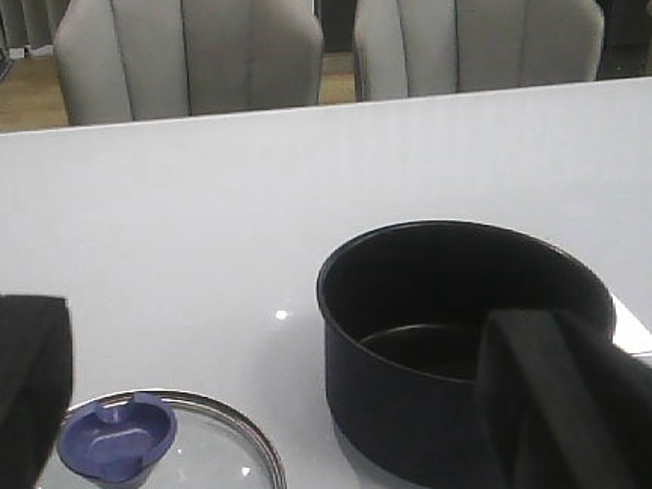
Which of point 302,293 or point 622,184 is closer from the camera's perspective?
point 302,293

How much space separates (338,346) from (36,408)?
0.33 m

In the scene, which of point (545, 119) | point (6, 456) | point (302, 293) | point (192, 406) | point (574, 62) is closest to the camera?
point (6, 456)

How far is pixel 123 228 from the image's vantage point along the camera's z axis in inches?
27.25

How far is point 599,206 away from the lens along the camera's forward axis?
2.406ft

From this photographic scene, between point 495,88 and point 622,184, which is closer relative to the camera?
point 622,184

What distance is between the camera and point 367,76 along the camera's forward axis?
52.72 inches

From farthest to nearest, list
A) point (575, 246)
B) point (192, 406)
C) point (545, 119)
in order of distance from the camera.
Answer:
point (545, 119) > point (575, 246) > point (192, 406)

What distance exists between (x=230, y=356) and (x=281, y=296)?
82mm

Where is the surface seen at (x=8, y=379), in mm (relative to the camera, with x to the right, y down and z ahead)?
(-37, 16, 87)

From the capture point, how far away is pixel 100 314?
1.883ft

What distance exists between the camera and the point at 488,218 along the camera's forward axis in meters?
0.71

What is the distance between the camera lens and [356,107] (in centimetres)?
97.2

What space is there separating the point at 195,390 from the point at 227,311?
0.09 m

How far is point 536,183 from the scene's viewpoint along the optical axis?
0.78 m

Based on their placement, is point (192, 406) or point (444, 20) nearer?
point (192, 406)

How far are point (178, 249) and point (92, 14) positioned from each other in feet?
2.55

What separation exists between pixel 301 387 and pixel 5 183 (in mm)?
450

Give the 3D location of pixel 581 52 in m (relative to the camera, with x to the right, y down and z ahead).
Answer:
(0.480, -0.363, 1.405)

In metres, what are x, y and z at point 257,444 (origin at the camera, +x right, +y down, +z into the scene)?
(-0.042, 0.119, 0.456)

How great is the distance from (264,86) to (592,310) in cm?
102.9

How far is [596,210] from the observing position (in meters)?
0.73

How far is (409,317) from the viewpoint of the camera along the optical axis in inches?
21.56
